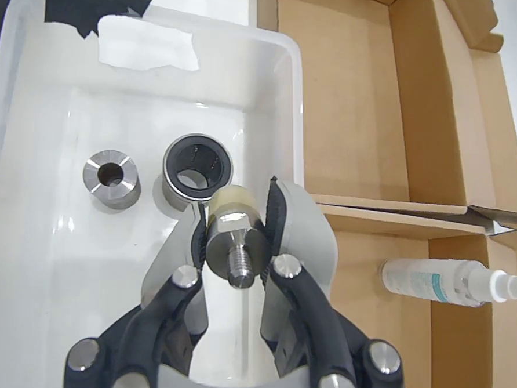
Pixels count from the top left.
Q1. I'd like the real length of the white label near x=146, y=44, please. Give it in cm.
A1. 7.2 cm

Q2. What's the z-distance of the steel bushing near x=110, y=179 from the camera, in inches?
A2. 8.5 in

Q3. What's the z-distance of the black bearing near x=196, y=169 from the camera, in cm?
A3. 23.8 cm

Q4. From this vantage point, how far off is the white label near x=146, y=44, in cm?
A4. 20.8 cm

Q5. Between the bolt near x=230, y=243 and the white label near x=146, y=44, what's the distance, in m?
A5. 0.184 m

